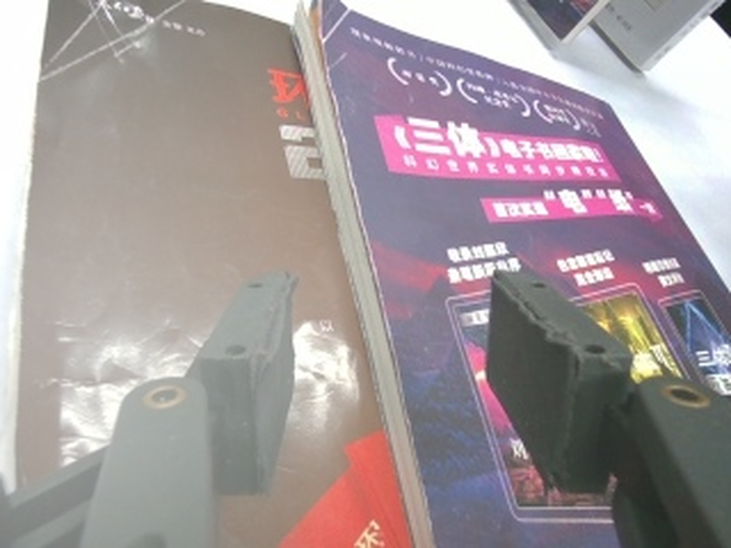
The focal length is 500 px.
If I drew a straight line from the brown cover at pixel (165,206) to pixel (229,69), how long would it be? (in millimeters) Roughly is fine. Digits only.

63

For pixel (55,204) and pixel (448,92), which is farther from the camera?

pixel (448,92)

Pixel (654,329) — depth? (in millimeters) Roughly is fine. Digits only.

182

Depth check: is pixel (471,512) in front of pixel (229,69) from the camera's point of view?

Yes.

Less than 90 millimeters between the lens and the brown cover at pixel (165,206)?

No.

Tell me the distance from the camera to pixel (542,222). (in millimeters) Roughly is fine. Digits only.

185

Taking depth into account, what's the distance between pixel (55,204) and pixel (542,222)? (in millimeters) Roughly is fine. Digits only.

155

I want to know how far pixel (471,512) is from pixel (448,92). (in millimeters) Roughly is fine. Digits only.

155

